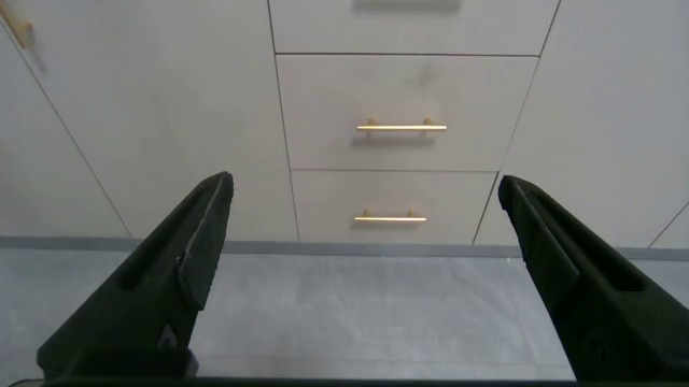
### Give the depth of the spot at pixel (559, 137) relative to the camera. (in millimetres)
614mm.

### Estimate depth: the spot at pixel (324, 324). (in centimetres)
79.2cm.

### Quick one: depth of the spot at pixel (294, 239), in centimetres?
84.0cm.

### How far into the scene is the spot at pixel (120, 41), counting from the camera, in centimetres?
53.3cm.

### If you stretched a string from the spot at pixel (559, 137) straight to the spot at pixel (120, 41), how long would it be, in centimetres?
73.3cm.

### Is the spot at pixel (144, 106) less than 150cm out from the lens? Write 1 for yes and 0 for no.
1

